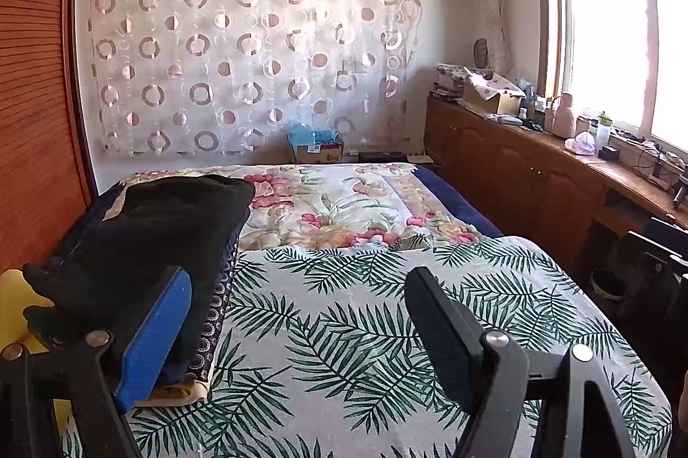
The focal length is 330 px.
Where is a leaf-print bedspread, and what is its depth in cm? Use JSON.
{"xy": [326, 417], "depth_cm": 23.8}
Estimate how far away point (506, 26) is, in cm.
161.0
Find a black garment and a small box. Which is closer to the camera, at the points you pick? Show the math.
Black garment: at (125, 249), depth ≈ 26.1 cm
Small box: at (303, 153), depth ≈ 190.8 cm
Compare the depths: 26.1 < 190.8
Closer to the camera: black garment
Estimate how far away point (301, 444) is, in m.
0.21
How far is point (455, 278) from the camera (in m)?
0.40
